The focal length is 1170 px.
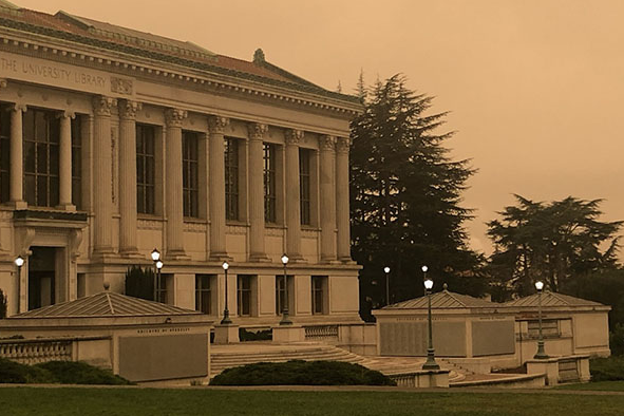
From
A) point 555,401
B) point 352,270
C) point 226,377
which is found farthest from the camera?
point 352,270

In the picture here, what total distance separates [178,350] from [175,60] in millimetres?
31795

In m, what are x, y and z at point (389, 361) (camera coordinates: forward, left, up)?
(52.11, -3.42, -6.82)

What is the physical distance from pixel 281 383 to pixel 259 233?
38687 mm

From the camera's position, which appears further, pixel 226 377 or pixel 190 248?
pixel 190 248

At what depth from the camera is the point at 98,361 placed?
115 feet

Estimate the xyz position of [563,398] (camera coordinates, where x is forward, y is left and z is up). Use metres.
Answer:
(27.38, -5.88, -4.46)

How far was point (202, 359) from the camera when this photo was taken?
38143mm

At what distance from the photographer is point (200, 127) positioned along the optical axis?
69.1 metres

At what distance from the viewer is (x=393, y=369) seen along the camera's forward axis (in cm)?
4814

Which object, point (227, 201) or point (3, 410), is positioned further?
point (227, 201)

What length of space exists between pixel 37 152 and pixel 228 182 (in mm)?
14669

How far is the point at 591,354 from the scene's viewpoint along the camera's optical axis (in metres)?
64.0

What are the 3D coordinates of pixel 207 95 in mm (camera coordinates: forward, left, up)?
(68897, 6133, 6599)

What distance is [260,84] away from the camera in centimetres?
7145

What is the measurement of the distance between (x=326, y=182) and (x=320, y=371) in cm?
4401

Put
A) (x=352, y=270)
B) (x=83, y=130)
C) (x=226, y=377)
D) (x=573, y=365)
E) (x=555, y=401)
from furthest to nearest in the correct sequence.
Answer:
(x=352, y=270)
(x=83, y=130)
(x=573, y=365)
(x=226, y=377)
(x=555, y=401)

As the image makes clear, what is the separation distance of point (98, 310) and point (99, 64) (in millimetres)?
26820

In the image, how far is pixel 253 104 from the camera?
236 feet

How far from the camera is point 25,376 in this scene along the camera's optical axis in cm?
3037

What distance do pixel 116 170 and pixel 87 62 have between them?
610cm

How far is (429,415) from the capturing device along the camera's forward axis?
22641mm
